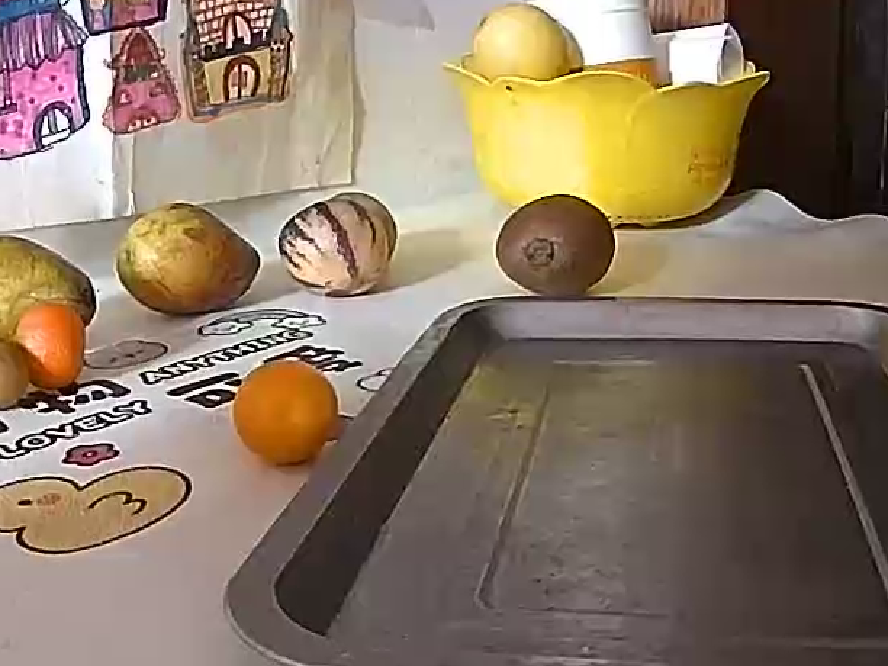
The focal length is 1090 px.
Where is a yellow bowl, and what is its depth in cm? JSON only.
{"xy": [650, 157], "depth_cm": 62.0}
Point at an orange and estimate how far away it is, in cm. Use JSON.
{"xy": [288, 405], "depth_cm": 33.4}
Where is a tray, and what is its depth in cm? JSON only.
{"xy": [585, 491], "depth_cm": 31.9}
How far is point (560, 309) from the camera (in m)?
0.46
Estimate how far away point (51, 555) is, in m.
0.28
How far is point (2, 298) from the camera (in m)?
0.42
